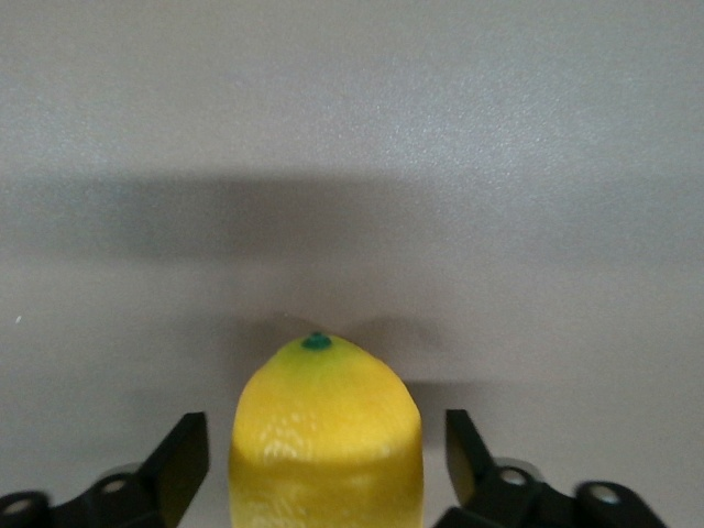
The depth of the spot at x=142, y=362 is 16.8 cm.
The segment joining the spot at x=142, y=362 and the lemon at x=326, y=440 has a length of 9.4 cm.
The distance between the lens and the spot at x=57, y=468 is 17.8 cm.
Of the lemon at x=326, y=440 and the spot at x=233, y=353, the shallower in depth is the lemon at x=326, y=440.
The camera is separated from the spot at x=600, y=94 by 14.9 cm.
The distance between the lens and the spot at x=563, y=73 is 14.7 cm.
